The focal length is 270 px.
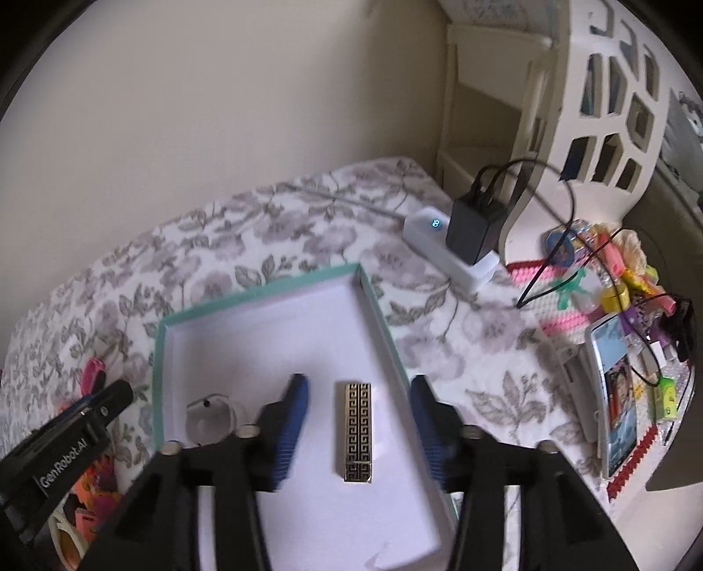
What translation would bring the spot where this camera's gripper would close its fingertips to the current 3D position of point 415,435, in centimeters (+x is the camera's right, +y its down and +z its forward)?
(4.7, 6.7, 7.2)

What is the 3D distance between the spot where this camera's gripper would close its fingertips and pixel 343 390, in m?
0.103

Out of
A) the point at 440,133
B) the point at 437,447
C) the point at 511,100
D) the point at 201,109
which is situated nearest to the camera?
the point at 437,447

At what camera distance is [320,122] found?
37.3cm

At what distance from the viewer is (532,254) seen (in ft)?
1.015

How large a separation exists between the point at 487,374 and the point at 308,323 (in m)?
0.180

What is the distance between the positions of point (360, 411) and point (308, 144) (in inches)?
16.63

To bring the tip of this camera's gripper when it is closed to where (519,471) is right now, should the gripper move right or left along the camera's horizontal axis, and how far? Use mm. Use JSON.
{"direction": "right", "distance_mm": 44}

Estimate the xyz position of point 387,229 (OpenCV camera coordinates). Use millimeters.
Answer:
(39, -102, 334)

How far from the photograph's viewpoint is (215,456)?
6.1 centimetres

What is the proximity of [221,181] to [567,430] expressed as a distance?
0.593 meters

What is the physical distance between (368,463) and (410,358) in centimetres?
10.2

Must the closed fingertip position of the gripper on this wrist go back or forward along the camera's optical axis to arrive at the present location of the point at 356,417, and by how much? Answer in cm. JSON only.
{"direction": "forward", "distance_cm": 6.9}

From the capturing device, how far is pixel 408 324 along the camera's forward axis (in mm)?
261

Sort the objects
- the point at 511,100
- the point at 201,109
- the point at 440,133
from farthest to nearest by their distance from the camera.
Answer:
the point at 440,133, the point at 201,109, the point at 511,100

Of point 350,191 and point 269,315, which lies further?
point 350,191

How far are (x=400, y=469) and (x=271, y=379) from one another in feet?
0.451

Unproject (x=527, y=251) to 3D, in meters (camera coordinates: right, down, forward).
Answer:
(0.231, -0.078, 0.306)

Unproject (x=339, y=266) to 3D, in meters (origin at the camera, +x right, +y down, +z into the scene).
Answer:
(-0.017, -0.043, 0.265)

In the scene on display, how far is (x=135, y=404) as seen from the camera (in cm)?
21.8

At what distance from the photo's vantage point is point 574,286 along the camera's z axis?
27.0cm

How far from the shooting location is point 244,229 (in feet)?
1.156

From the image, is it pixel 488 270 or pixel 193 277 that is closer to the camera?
pixel 488 270

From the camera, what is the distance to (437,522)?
0.521 feet

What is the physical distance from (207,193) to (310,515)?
0.488m

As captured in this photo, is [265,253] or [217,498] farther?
[265,253]

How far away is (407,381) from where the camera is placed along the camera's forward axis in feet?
0.657
